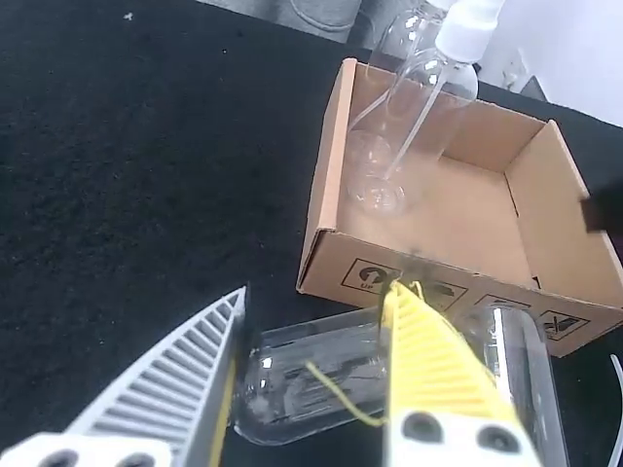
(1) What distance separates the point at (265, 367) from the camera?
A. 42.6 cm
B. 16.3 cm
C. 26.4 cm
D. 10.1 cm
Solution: B. 16.3 cm
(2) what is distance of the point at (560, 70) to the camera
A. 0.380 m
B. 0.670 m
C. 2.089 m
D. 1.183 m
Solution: D. 1.183 m
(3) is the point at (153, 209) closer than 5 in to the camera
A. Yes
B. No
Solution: B. No
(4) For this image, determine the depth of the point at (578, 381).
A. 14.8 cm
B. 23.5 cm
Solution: B. 23.5 cm
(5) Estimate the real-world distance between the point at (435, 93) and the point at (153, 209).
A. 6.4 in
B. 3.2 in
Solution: A. 6.4 in
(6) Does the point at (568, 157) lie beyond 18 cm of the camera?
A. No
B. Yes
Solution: B. Yes
